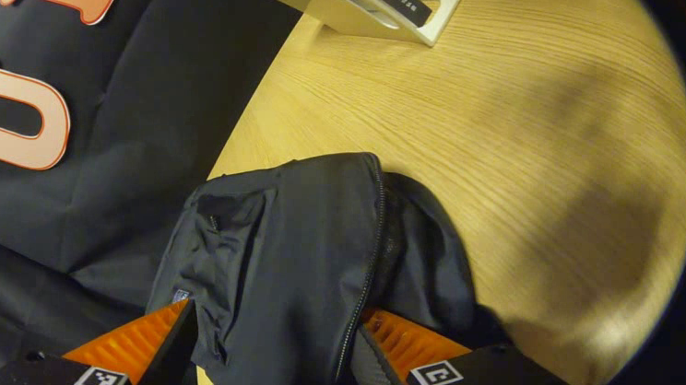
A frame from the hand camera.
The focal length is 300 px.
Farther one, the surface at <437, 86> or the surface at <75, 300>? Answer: The surface at <75, 300>
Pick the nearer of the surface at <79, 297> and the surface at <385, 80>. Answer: The surface at <385, 80>
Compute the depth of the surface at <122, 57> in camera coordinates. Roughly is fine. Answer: 42cm
